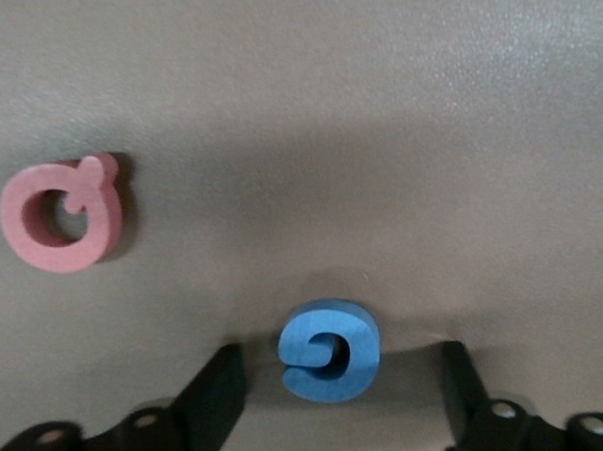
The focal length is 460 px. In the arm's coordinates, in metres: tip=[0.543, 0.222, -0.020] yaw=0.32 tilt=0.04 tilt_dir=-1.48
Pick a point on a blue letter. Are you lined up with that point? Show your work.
Blue letter: pixel (331, 350)
Going straight down, the gripper lands at: (341, 359)
Error right in the picture ≈ -0.001 m
Error up in the picture ≈ 0.015 m
Picture right, in the arm's axes = (cos(yaw), sin(yaw)) = (cos(0.32), sin(0.32)) = (0.949, 0.315)
Picture up, in the arm's axes = (-sin(yaw), cos(yaw)) = (-0.315, 0.949)
Move = error right * picture right + error up * picture up = -0.001 * (0.949, 0.315) + 0.015 * (-0.315, 0.949) = (-0.006, 0.014) m
New position = tip + move = (0.543, 0.222) + (-0.006, 0.014) = (0.537, 0.236) m
Length of the move = sqrt((-0.006)^2 + 0.014^2) = 0.015 m
Lined up (within 0.02 m)? 0.015 < 0.02, so yes
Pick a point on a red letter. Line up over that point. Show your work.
Red letter: pixel (61, 215)
Going straight down, the gripper lands at: (341, 359)
Error right in the picture ≈ -0.084 m
Error up in the picture ≈ 0.056 m
Picture right, in the arm's axes = (cos(yaw), sin(yaw)) = (cos(0.32), sin(0.32)) = (0.949, 0.315)
Picture up, in the arm's axes = (-sin(yaw), cos(yaw)) = (-0.315, 0.949)
Move = error right * picture right + error up * picture up = -0.084 * (0.949, 0.315) + 0.056 * (-0.315, 0.949) = (-0.097, 0.027) m
New position = tip + move = (0.543, 0.222) + (-0.097, 0.027) = (0.446, 0.249) m
Length of the move = sqrt((-0.097)^2 + 0.027^2) = 0.101 m
Lined up before moving (within 0.02 m)? 0.101 >= 0.02, so no
